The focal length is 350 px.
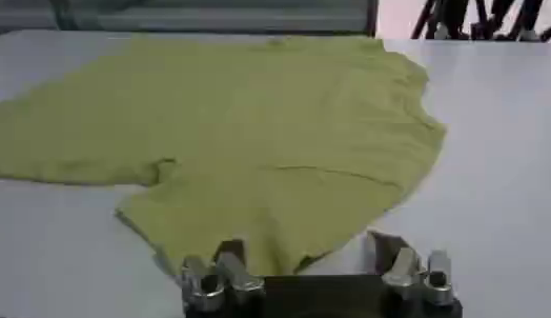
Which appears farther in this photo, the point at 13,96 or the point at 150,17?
the point at 150,17

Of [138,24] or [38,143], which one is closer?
[38,143]

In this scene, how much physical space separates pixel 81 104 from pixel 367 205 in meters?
0.38

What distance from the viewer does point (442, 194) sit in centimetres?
25.5

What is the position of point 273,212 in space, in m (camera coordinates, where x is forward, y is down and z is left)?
(0.249, 0.038, 0.001)

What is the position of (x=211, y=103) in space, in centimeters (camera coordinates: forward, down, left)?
(42.3, -6.5, 7.4)

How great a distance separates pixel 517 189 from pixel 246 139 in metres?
0.24

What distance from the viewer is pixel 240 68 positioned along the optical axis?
521 millimetres

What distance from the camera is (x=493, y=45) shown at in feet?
1.81

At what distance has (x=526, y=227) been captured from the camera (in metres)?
0.22

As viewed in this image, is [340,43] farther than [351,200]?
Yes

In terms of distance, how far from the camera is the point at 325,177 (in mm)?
281

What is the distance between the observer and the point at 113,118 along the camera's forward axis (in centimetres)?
40.8

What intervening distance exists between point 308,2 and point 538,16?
0.79 meters

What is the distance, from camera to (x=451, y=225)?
228mm

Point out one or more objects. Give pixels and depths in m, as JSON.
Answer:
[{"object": "T-shirt", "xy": [247, 140], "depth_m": 0.342}]

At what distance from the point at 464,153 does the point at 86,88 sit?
47.6cm

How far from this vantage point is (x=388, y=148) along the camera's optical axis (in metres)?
0.31
